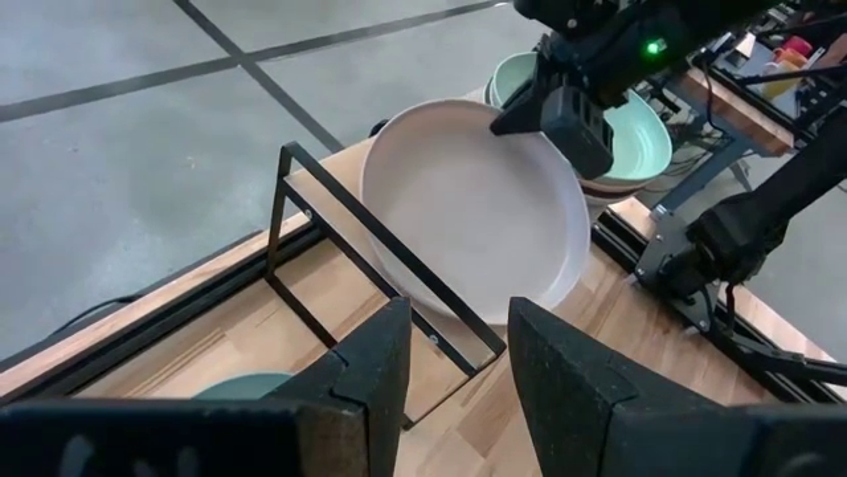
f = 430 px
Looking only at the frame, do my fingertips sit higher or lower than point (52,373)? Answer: Higher
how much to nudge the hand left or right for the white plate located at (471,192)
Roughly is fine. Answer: 1in right
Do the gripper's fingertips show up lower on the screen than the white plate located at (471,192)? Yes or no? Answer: Yes
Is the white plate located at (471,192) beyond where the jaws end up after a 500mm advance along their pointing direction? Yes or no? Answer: No
